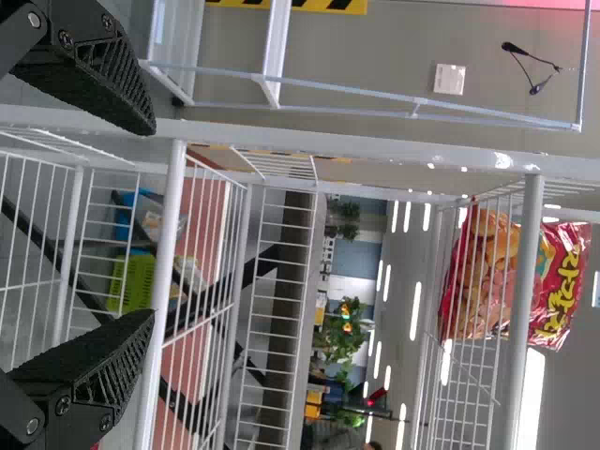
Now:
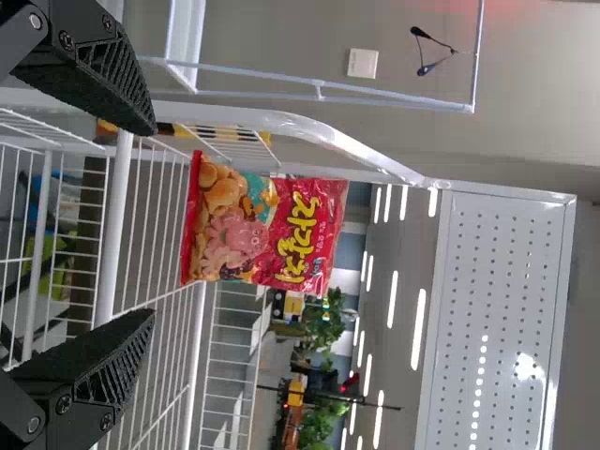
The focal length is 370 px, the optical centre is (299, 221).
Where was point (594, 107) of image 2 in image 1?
out of view
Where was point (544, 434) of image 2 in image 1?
out of view
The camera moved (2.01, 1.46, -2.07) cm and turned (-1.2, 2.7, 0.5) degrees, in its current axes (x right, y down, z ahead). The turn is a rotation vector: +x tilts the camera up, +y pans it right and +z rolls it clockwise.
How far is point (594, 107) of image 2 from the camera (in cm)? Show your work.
Match in image 1: out of view, so can't triangulate
Depth by eye ≈ 149.0 cm
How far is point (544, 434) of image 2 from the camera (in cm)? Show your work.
Match in image 1: out of view, so can't triangulate
Depth by eye ≈ 52.5 cm
